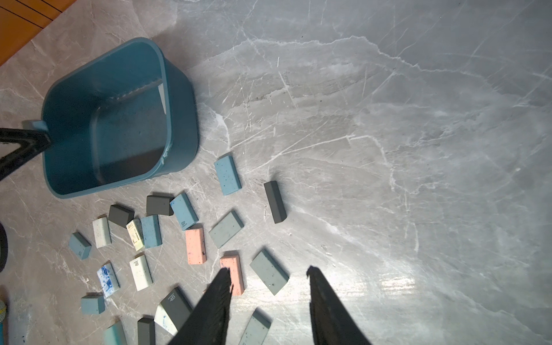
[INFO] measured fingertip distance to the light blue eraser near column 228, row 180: 172 millimetres
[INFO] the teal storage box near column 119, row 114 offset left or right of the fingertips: 259 millimetres to the left
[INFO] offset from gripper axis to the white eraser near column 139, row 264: 204 millimetres to the left / 168 millimetres down
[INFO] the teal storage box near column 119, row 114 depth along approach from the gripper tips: 268 millimetres
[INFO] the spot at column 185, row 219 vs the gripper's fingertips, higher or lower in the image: higher
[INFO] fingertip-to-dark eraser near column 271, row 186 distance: 131 millimetres
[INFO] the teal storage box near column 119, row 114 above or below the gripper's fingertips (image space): above
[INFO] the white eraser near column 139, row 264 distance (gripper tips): 300 millimetres
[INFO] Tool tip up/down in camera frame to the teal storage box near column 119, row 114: up
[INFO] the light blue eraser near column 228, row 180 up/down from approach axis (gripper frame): 39 millimetres down
